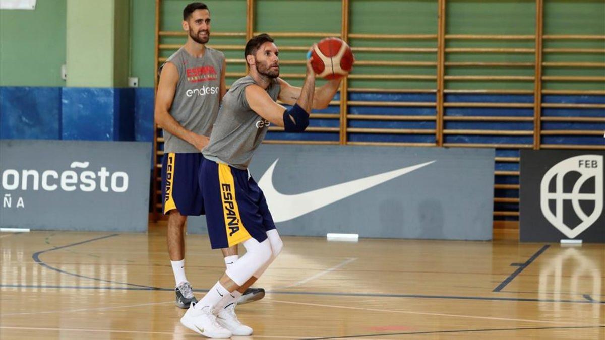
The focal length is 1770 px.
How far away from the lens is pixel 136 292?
10640 millimetres

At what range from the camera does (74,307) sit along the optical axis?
9628 millimetres

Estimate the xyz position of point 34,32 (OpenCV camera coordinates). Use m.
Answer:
(-3.22, -1.64, 21.17)

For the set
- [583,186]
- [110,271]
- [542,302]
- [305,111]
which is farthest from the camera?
[583,186]

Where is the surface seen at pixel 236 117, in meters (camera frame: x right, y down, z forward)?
(-0.32, -0.25, 8.42)

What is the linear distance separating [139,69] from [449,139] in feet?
12.5

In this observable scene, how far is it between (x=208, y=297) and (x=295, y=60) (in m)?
12.5

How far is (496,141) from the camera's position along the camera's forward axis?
792 inches

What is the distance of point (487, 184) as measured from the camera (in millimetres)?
16852

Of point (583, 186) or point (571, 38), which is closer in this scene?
point (583, 186)

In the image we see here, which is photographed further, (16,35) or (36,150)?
(16,35)

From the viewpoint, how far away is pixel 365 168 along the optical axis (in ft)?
56.1

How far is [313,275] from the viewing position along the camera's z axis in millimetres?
12242

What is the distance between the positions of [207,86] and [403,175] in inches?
265

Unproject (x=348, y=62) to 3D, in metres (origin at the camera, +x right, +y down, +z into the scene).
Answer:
(0.21, -0.50, 8.25)

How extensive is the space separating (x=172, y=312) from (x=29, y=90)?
11.9 m

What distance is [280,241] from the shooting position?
8.69 metres

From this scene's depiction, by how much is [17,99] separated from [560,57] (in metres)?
6.40

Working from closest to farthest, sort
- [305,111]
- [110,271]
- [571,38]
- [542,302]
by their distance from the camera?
[305,111]
[542,302]
[110,271]
[571,38]

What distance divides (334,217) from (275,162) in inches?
32.4

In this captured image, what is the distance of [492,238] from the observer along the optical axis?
58.3 ft

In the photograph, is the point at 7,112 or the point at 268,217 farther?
the point at 7,112

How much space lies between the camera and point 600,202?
1644cm
